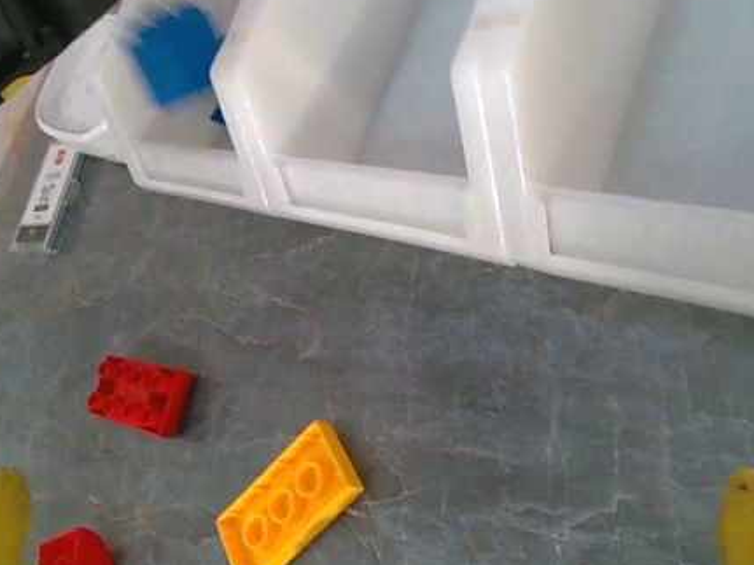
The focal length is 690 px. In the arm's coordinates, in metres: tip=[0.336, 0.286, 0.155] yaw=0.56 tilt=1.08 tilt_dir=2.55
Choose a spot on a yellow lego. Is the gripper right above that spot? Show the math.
Yellow lego: pixel (308, 487)
Where the gripper would land: (672, 551)
Offset right in the image ≈ -0.128 m
Offset up in the image ≈ 0.028 m
Image right, in the arm's axes = (cos(yaw), sin(yaw)) = (cos(0.56), sin(0.56)) = (0.847, 0.531)
Image up, in the arm's axes = (-sin(yaw), cos(yaw)) = (-0.531, 0.847)
Move = offset right * image right + offset up * image up = -0.128 * (0.847, 0.531) + 0.028 * (-0.531, 0.847) = (-0.123, -0.044) m
New position = tip + move = (0.336, 0.286) + (-0.123, -0.044) = (0.213, 0.242) m
Length of the move = sqrt((-0.123)^2 + (-0.044)^2) = 0.131 m
Lined up (within 0.02 m)? 0.131 >= 0.02, so no
